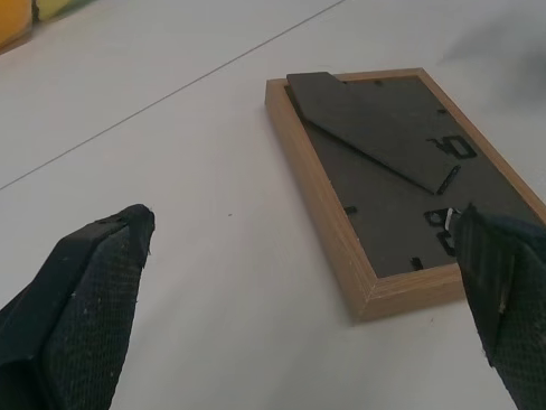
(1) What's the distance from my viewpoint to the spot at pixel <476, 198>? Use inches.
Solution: 8.9 in.
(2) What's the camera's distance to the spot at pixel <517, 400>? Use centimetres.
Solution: 7.8 cm.
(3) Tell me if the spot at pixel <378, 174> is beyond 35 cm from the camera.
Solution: No.
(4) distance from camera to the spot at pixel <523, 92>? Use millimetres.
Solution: 336 mm.
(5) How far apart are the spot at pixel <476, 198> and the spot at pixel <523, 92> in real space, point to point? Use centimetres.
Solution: 16.2 cm.
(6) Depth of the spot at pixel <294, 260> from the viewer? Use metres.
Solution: 0.224 m.
